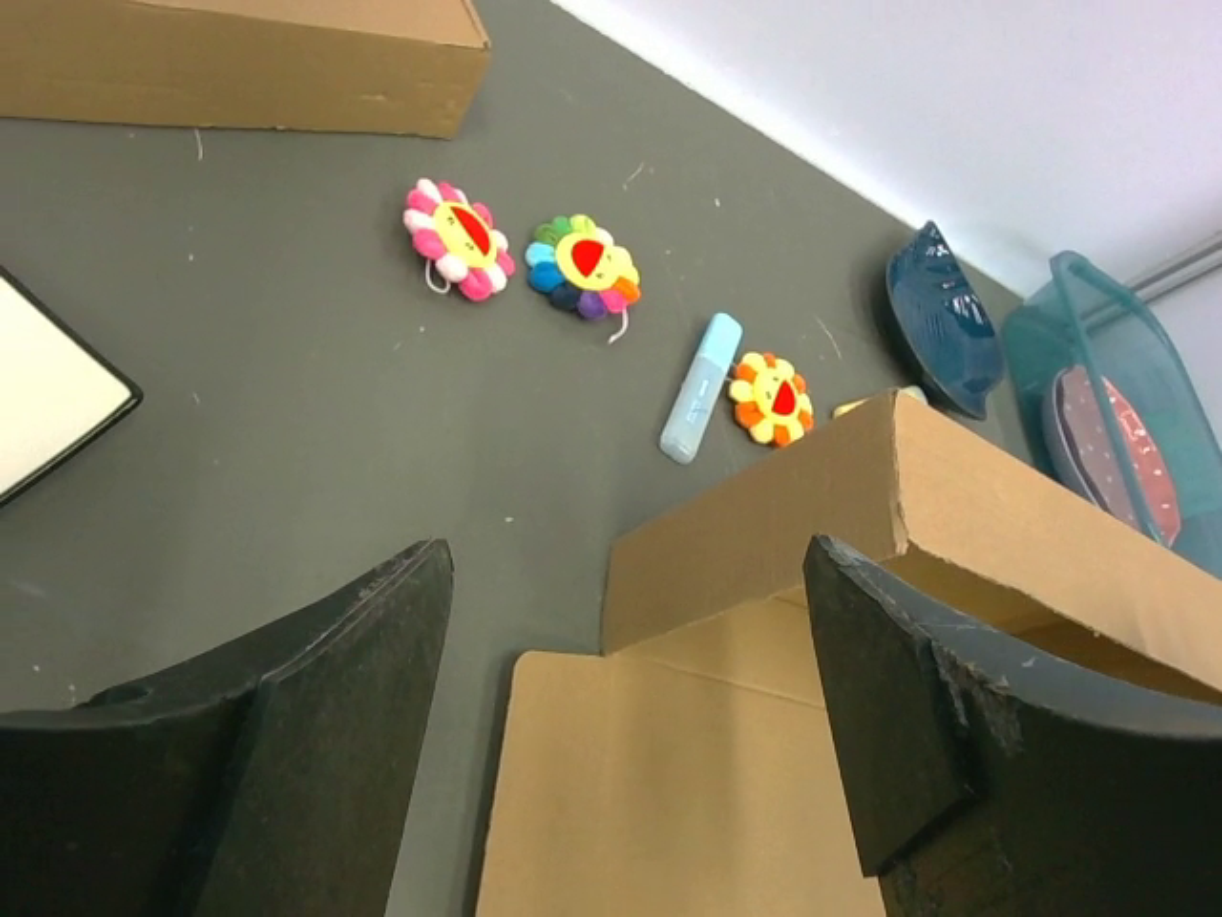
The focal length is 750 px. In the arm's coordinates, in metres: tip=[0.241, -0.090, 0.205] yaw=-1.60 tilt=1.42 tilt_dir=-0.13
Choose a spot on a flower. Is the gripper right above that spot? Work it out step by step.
Flower: pixel (455, 234)
Where the gripper would land: (352, 710)
Error right in the picture ≈ 0.001 m
Error up in the picture ≈ 0.232 m
Picture right, in the arm's axes = (cos(yaw), sin(yaw)) = (cos(-1.60), sin(-1.60)) = (-0.029, -1.000)
Picture up, in the arm's axes = (-sin(yaw), cos(yaw)) = (1.000, -0.029)
Move = error right · picture right + error up · picture up = 0.001 · (-0.029, -1.000) + 0.232 · (1.000, -0.029) = (0.232, -0.008) m
New position = tip + move = (0.241, -0.090) + (0.232, -0.008) = (0.473, -0.098) m
Length of the move = √(0.232² + (-0.008)²) = 0.232 m
Lined up (within 0.02 m)? 0.232 ≥ 0.02, so no
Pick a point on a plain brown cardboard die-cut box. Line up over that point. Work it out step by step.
Plain brown cardboard die-cut box: pixel (302, 65)
Where the gripper would land: (352, 710)
Error right in the picture ≈ -0.089 m
Error up in the picture ≈ 0.273 m
Picture right, in the arm's axes = (cos(yaw), sin(yaw)) = (cos(-1.60), sin(-1.60)) = (-0.029, -1.000)
Picture up, in the arm's axes = (-sin(yaw), cos(yaw)) = (1.000, -0.029)
Move = error right · picture right + error up · picture up = -0.089 · (-0.029, -1.000) + 0.273 · (1.000, -0.029) = (0.276, 0.081) m
New position = tip + move = (0.241, -0.090) + (0.276, 0.081) = (0.517, -0.009) m
Length of the move = √(0.276² + 0.081²) = 0.288 m
Lined up before moving (within 0.02 m)? 0.288 ≥ 0.02, so no
